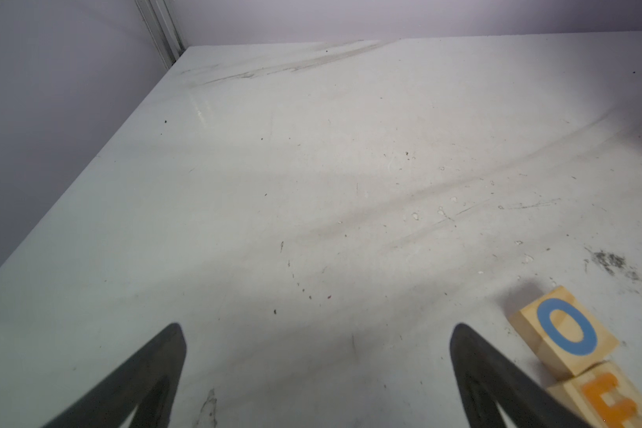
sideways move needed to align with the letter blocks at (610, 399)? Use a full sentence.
The TCP must translate sideways to align with the letter blocks at (610, 399), by 0.122 meters to the right.
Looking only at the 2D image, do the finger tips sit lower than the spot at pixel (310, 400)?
No.
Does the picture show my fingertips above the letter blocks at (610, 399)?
Yes.
